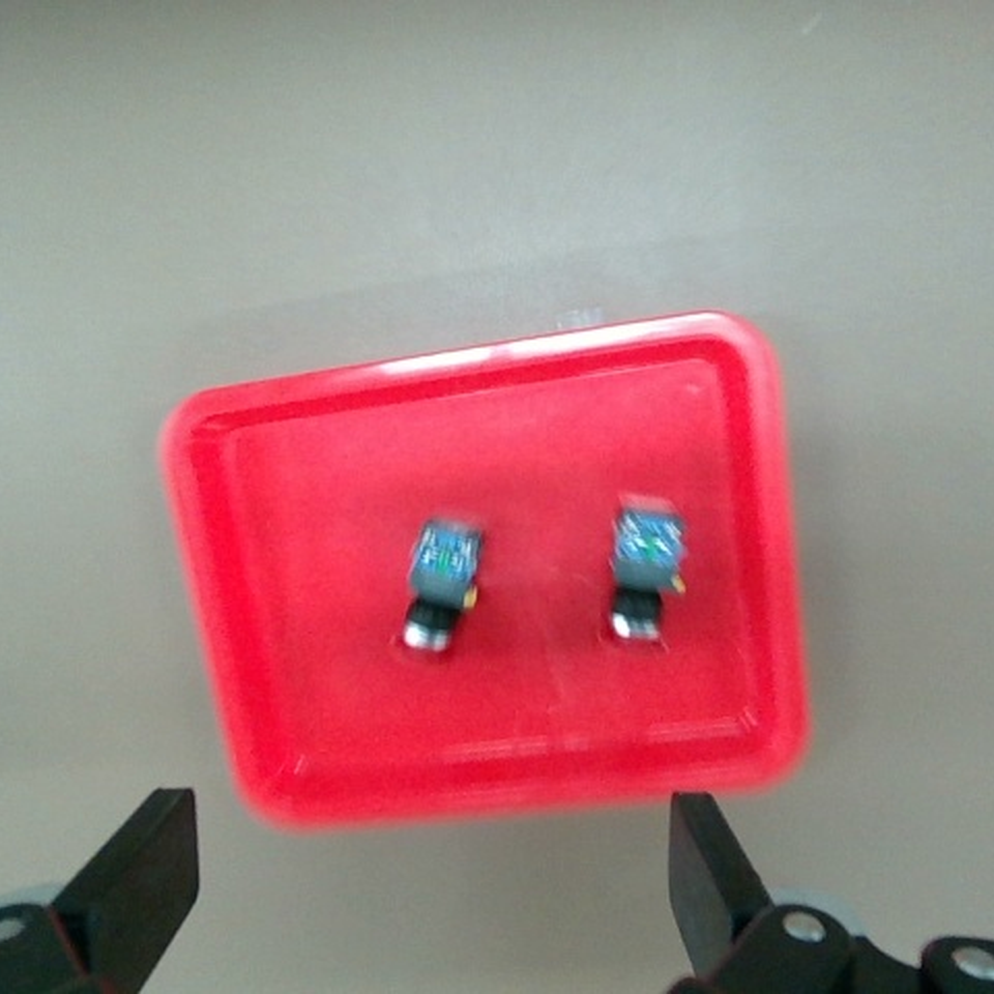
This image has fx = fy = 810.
680 millimeters of clearance, enough for the tray?
[1] Yes
[2] No
[1] Yes
How far off is the tray from whoever took this picture?
[1] 228 millimeters
[2] 475 millimeters
[2] 475 millimeters
